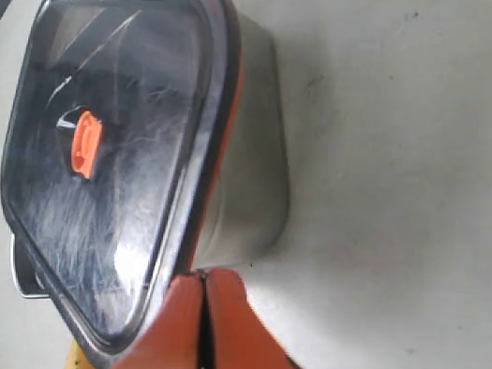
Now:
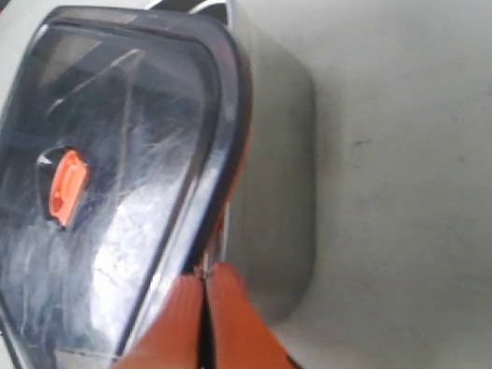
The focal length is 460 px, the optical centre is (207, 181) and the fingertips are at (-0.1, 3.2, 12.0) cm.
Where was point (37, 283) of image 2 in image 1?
[70, 231]
